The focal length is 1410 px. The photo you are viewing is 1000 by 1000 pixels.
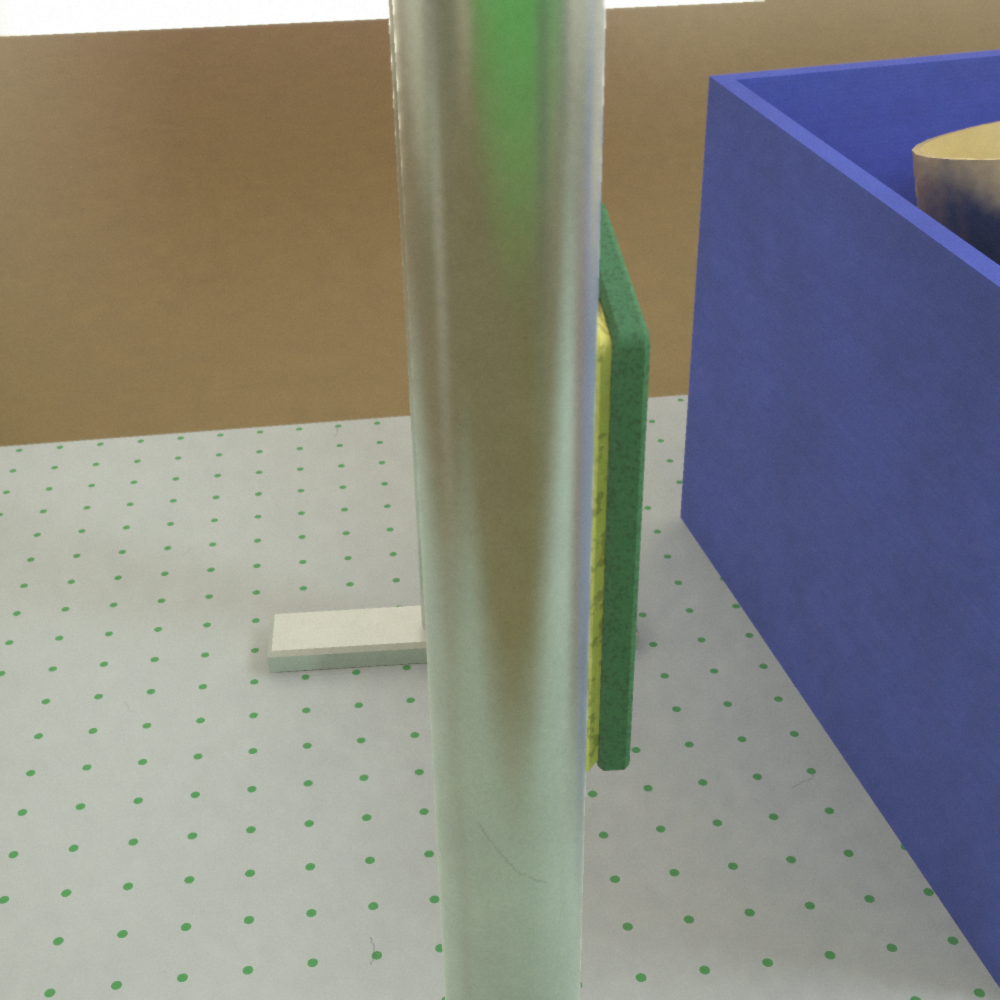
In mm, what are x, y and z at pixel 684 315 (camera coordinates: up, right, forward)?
(361, 361, 2768)

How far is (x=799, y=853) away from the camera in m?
0.518

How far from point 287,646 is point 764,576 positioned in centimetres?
20.8

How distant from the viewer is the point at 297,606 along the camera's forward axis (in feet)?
2.131

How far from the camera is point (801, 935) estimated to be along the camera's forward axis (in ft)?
1.596

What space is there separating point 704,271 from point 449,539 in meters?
0.441

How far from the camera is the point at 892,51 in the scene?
434.0 cm

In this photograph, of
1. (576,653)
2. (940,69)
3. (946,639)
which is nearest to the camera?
(576,653)

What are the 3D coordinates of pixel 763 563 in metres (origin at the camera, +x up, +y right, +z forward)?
(-0.027, 0.114, 0.611)

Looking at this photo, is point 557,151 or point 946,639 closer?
point 557,151

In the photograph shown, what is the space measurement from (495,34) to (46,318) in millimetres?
2791

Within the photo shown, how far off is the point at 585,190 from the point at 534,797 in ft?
0.343

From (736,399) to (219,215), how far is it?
281.1 centimetres

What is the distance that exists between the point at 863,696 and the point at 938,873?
70mm

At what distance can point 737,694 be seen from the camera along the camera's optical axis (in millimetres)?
594

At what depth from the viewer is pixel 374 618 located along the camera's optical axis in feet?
2.039

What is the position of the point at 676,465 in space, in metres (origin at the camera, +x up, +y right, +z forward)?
(0.018, 0.094, 0.751)

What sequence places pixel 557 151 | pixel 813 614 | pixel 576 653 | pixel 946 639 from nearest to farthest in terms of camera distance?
1. pixel 557 151
2. pixel 576 653
3. pixel 946 639
4. pixel 813 614

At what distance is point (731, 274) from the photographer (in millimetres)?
598

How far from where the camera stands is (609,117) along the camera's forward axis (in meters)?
3.827

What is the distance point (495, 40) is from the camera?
0.170 metres

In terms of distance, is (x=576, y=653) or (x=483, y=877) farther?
(x=483, y=877)
